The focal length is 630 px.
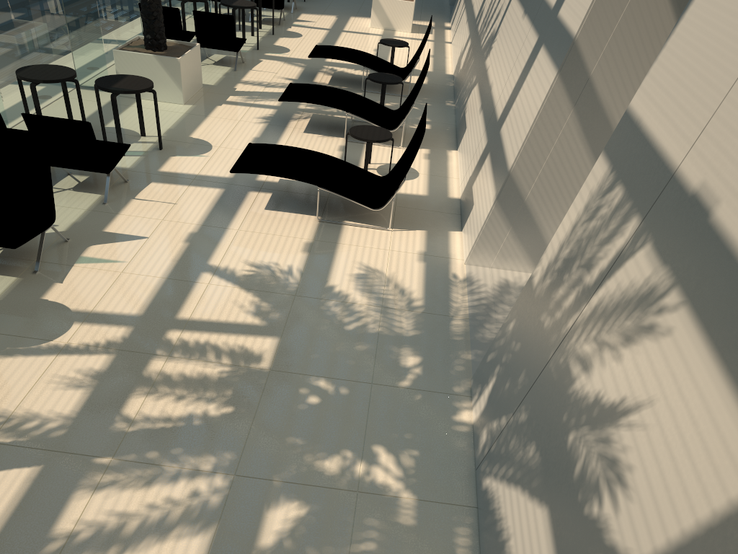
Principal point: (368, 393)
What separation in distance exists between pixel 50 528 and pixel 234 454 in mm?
1194

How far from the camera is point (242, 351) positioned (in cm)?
517

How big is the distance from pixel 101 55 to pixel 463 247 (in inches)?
261

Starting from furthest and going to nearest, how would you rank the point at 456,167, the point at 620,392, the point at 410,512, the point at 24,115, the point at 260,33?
the point at 260,33
the point at 456,167
the point at 24,115
the point at 410,512
the point at 620,392

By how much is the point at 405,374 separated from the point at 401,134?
5842 millimetres

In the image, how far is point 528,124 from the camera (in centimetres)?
582

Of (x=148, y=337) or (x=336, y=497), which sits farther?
(x=148, y=337)

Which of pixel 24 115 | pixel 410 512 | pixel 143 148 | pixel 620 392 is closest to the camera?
pixel 620 392

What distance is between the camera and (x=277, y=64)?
11.9m

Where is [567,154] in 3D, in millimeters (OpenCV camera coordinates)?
(1849, -2226, 5850)

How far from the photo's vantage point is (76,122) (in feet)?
20.8

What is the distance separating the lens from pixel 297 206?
7.33 metres

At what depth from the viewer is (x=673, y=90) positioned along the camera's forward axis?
10.6ft

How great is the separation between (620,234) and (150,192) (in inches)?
223

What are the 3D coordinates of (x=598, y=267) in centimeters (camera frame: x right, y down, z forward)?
(127, -70, 347)

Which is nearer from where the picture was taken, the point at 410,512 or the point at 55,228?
the point at 410,512

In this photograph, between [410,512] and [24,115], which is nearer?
[410,512]

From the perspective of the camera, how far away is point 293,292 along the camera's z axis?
592cm

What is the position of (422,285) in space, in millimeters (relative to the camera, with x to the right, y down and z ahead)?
(535, -1082, 6260)

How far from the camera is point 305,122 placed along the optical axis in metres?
9.55

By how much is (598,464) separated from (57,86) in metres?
9.73

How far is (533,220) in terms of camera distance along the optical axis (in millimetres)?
6290

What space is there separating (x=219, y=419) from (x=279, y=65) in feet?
31.9
